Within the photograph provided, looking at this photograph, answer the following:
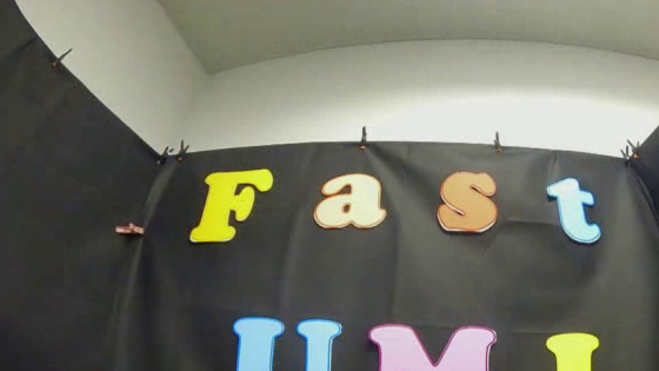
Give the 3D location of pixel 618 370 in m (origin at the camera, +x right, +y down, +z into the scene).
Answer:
(0.814, 0.570, 0.743)

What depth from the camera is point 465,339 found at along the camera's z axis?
930 millimetres

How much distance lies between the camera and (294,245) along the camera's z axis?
4.008ft

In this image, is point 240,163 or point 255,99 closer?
point 240,163

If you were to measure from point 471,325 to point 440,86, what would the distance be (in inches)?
59.82

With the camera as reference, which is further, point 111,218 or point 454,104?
point 454,104

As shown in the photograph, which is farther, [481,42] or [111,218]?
[481,42]

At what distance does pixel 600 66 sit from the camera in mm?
1949

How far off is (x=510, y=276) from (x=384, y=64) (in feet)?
5.633

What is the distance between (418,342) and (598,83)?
6.634 ft

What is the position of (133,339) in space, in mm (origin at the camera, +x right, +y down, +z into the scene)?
(-700, 516, 1090)

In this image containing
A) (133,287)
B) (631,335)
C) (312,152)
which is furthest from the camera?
(312,152)

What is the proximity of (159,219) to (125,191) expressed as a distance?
193 millimetres

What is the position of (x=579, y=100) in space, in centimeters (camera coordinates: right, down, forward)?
(127.8, -62.4, 175.1)

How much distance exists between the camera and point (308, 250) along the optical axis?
47.37 inches

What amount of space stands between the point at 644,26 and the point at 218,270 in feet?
9.287

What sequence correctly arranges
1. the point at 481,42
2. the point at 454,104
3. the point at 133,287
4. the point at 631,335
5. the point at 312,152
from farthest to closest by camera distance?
the point at 481,42
the point at 454,104
the point at 312,152
the point at 133,287
the point at 631,335

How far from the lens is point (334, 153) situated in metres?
1.467

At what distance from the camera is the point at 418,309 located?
1016 mm

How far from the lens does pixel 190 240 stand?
1.305 meters

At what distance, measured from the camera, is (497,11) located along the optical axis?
6.657 ft

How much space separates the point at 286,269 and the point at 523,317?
29.08 inches

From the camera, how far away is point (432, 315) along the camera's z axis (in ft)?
3.271
